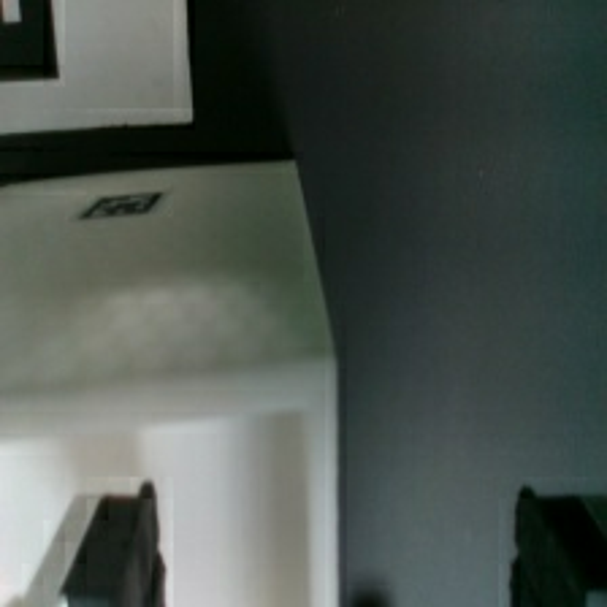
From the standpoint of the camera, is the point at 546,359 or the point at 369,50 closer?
the point at 369,50

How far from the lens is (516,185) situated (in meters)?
0.190

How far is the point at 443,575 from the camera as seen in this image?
220 mm

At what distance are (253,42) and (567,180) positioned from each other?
14.2 centimetres

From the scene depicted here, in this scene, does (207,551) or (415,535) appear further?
(415,535)

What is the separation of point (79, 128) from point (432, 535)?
19.1cm

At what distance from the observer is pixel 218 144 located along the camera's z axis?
17.6 cm

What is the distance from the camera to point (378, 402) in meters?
0.201

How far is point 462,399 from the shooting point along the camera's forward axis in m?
0.205

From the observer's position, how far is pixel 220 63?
0.563 ft

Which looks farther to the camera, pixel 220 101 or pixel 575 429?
pixel 575 429

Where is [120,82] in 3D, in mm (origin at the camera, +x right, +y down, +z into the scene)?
(-73, -48, 168)

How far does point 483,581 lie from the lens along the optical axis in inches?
8.76

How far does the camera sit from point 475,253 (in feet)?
0.634

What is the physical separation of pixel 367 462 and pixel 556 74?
12.7 cm

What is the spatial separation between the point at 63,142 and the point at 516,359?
205 mm

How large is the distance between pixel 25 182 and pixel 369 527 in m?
0.174

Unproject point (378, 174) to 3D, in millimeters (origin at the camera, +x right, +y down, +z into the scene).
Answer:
(30, -30, 184)

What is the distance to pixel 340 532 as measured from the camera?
211 mm

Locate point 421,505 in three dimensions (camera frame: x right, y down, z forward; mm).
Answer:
(56, 58, 212)
